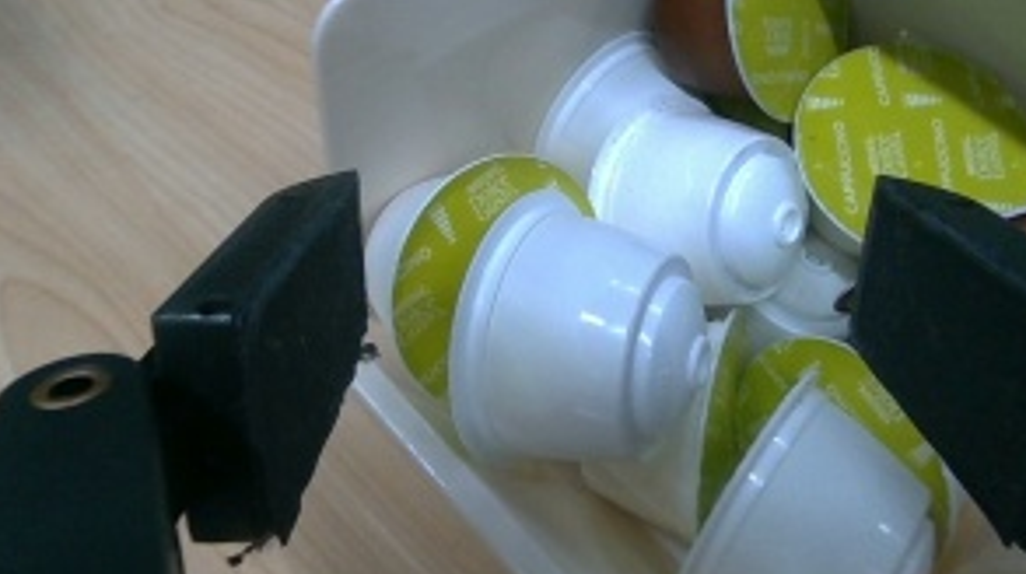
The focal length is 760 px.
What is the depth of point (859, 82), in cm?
17.2
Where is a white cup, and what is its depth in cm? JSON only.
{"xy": [579, 320], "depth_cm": 12.5}
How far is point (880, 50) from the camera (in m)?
0.18
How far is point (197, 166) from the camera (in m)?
0.24
